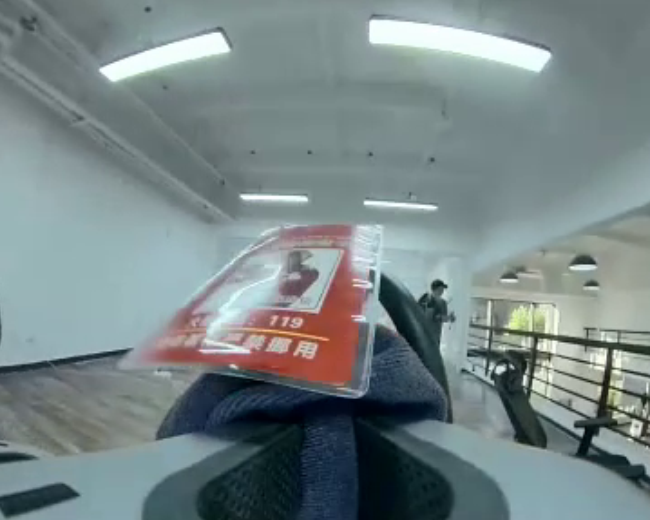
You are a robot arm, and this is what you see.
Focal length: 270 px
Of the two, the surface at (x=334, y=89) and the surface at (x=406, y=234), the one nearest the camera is the surface at (x=334, y=89).
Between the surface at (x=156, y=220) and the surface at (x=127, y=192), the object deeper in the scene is the surface at (x=156, y=220).
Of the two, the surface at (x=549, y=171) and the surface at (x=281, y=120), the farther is the surface at (x=281, y=120).
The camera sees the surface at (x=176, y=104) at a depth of 3.6 m.
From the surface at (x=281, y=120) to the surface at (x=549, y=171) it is 3.9 m.
